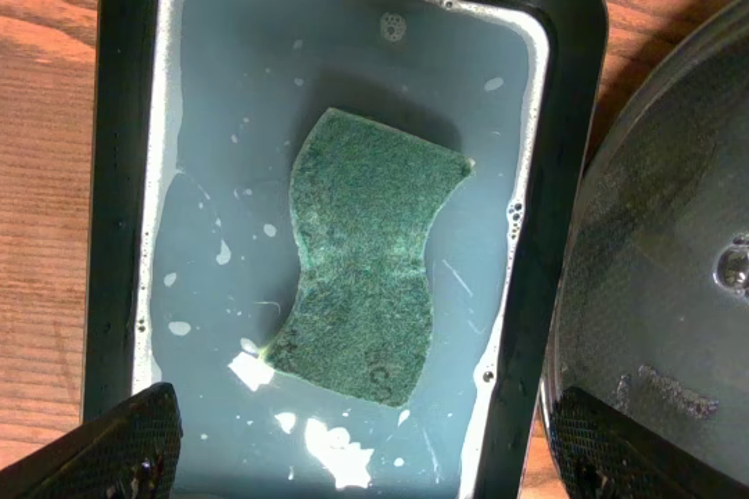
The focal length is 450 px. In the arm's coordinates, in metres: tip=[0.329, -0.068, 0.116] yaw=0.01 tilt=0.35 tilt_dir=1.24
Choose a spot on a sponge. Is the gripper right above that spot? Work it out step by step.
Sponge: at (364, 264)
Where the gripper would land: (335, 299)
Offset right in the picture ~ 0.011 m
Offset up in the picture ~ 0.015 m
Picture right, in the arm's axes = (cos(yaw), sin(yaw)) = (cos(0.01), sin(0.01)) = (1.000, 0.010)
Picture up, in the arm's axes = (-sin(yaw), cos(yaw)) = (-0.010, 1.000)
Move = offset right * picture right + offset up * picture up = 0.011 * (1.000, 0.010) + 0.015 * (-0.010, 1.000) = (0.011, 0.015) m
New position = tip + move = (0.329, -0.068) + (0.011, 0.015) = (0.340, -0.053) m
Length of the move = sqrt(0.011**2 + 0.015**2) = 0.019 m
Lined up (within 0.02 m)? 0.019 < 0.02, so yes
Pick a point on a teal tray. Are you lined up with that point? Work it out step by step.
Teal tray: at (121, 208)
Where the gripper would land: (335, 299)
Offset right in the picture ~ -0.088 m
Offset up in the picture ~ 0.038 m
Picture right, in the arm's axes = (cos(yaw), sin(yaw)) = (cos(0.01), sin(0.01)) = (1.000, 0.010)
Picture up, in the arm's axes = (-sin(yaw), cos(yaw)) = (-0.010, 1.000)
Move = offset right * picture right + offset up * picture up = -0.088 * (1.000, 0.010) + 0.038 * (-0.010, 1.000) = (-0.088, 0.037) m
New position = tip + move = (0.329, -0.068) + (-0.088, 0.037) = (0.241, -0.031) m
Length of the move = sqrt((-0.088)**2 + 0.037**2) = 0.095 m
Lined up (within 0.02 m)? 0.095 >= 0.02, so no
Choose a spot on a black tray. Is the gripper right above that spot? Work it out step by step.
Black tray: at (569, 42)
Where the gripper would land: (335, 299)
Offset right in the picture ~ 0.101 m
Offset up in the picture ~ 0.112 m
Picture right, in the arm's axes = (cos(yaw), sin(yaw)) = (cos(0.01), sin(0.01)) = (1.000, 0.010)
Picture up, in the arm's axes = (-sin(yaw), cos(yaw)) = (-0.010, 1.000)
Move = offset right * picture right + offset up * picture up = 0.101 * (1.000, 0.010) + 0.112 * (-0.010, 1.000) = (0.100, 0.113) m
New position = tip + move = (0.329, -0.068) + (0.100, 0.113) = (0.429, 0.045) m
Length of the move = sqrt(0.100**2 + 0.113**2) = 0.151 m
Lined up (within 0.02 m)? 0.151 >= 0.02, so no
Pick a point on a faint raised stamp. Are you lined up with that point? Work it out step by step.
Faint raised stamp: at (667, 394)
Where the gripper would land: (335, 299)
Offset right in the picture ~ 0.182 m
Offset up in the picture ~ -0.062 m
Picture right, in the arm's axes = (cos(yaw), sin(yaw)) = (cos(0.01), sin(0.01)) = (1.000, 0.010)
Picture up, in the arm's axes = (-sin(yaw), cos(yaw)) = (-0.010, 1.000)
Move = offset right * picture right + offset up * picture up = 0.182 * (1.000, 0.010) + (-0.062) * (-0.010, 1.000) = (0.183, -0.060) m
New position = tip + move = (0.329, -0.068) + (0.183, -0.060) = (0.512, -0.128) m
Length of the move = sqrt(0.183**2 + (-0.060)**2) = 0.193 m
Lined up (within 0.02 m)? 0.193 >= 0.02, so no
